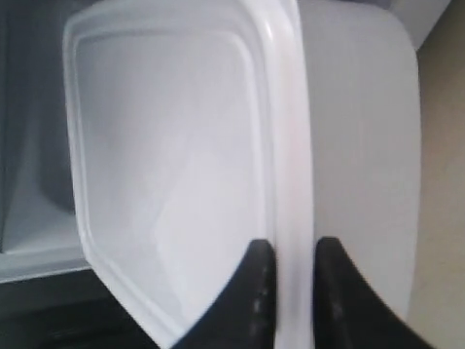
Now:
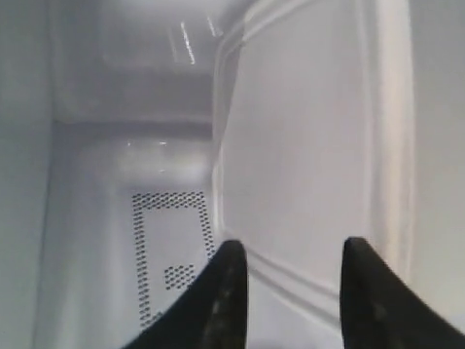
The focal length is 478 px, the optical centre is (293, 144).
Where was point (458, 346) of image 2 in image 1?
on the gripper
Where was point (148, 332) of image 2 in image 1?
on the gripper
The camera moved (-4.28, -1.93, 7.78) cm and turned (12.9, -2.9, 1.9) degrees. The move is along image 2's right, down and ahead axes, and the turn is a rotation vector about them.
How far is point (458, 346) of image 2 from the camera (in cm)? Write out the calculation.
Same point in image 1: it moves with the camera, so can't triangulate
Depth ≈ 7.3 cm
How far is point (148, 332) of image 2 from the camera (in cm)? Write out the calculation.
Same point in image 1: it moves with the camera, so can't triangulate
Depth ≈ 7.7 cm
